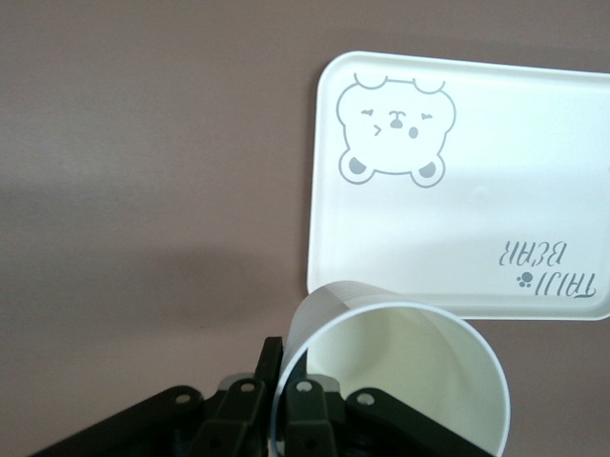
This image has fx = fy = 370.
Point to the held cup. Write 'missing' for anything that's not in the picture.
(400, 382)

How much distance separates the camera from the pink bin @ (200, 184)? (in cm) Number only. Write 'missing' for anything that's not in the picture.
missing

